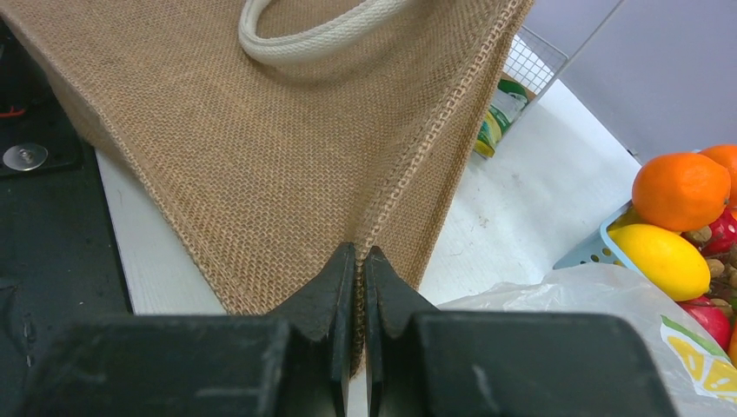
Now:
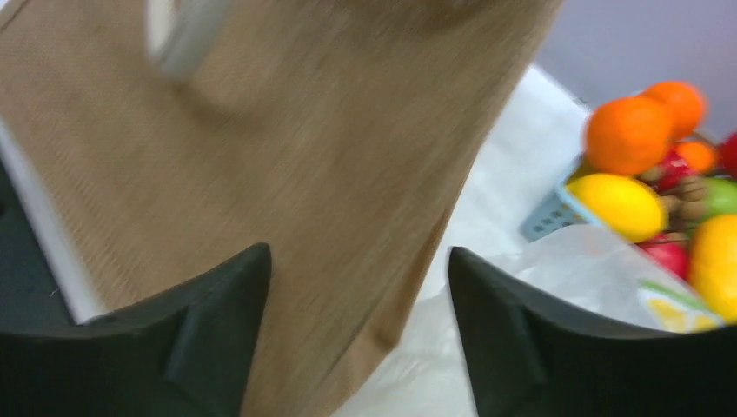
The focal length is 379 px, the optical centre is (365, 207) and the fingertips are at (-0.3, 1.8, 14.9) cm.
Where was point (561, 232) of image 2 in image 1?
[590, 265]
